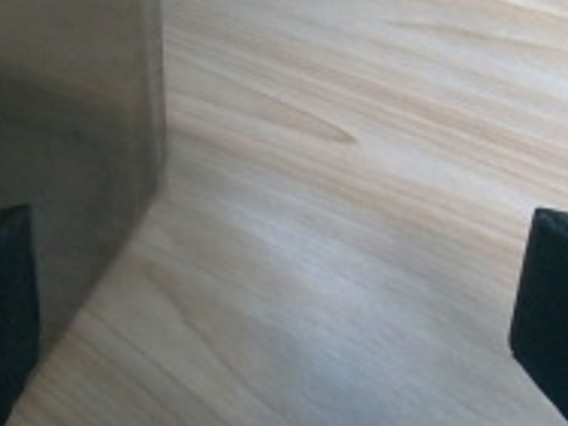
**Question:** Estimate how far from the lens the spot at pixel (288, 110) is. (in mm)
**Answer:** 180

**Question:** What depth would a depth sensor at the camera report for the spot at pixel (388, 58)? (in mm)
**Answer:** 191

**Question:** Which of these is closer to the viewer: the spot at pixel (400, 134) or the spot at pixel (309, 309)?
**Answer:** spot at pixel (309, 309)

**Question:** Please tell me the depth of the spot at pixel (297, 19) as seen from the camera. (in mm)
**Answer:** 202

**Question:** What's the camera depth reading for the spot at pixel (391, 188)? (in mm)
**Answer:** 165

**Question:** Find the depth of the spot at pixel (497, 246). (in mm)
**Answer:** 156

